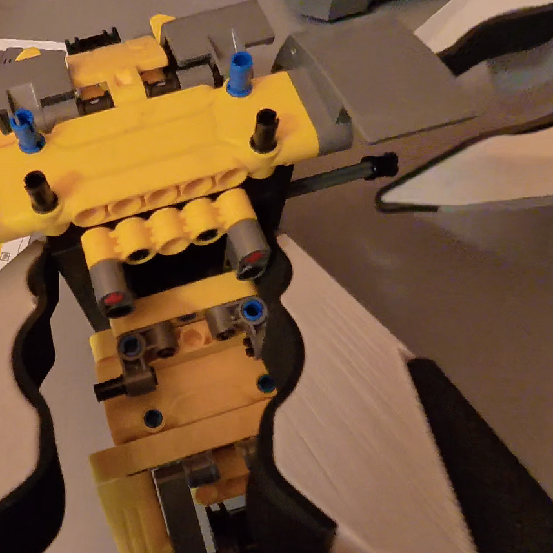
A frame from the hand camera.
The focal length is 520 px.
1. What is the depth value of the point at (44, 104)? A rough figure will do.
4 in
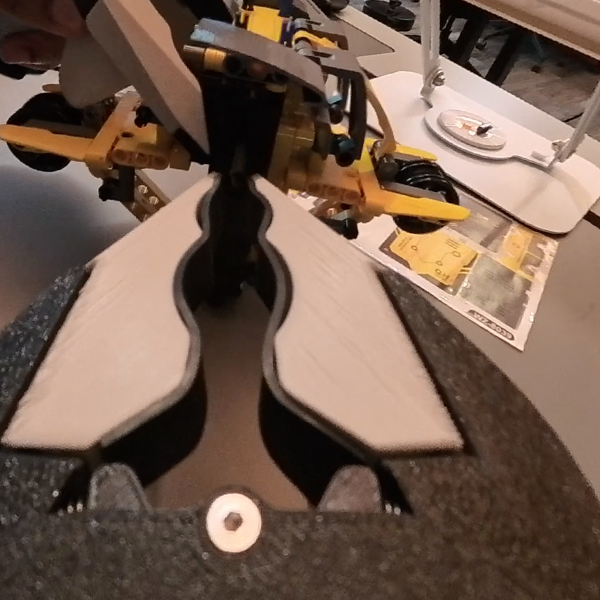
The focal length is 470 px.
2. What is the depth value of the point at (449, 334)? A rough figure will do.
3 in
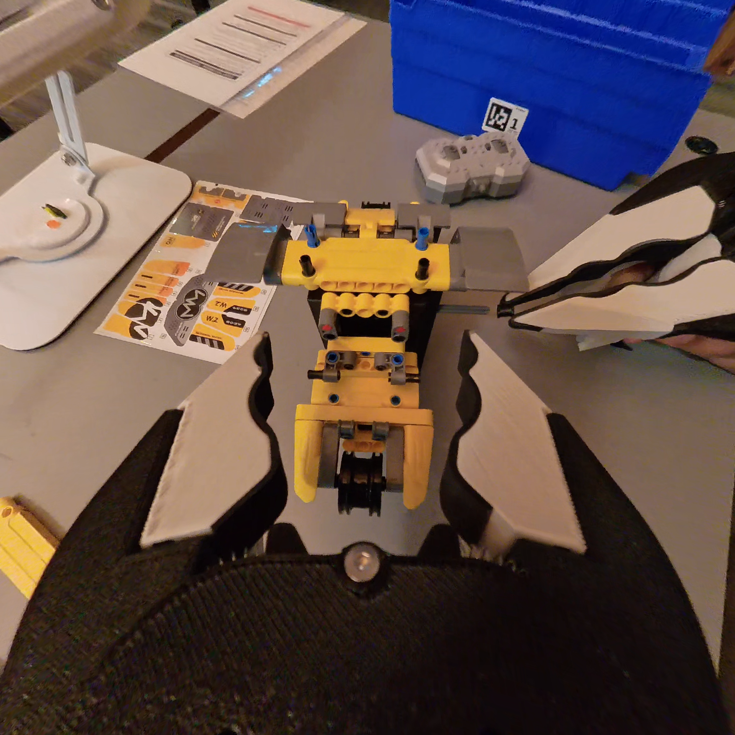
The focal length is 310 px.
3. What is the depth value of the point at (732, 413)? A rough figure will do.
9 in
